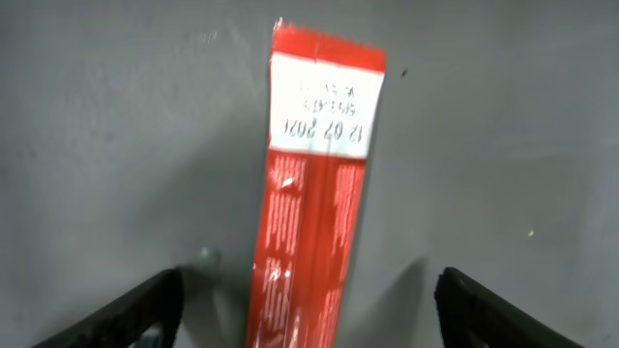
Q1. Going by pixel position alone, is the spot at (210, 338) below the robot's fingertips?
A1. yes

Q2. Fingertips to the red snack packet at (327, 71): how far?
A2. ~6.5 centimeters

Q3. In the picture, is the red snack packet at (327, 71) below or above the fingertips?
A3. above

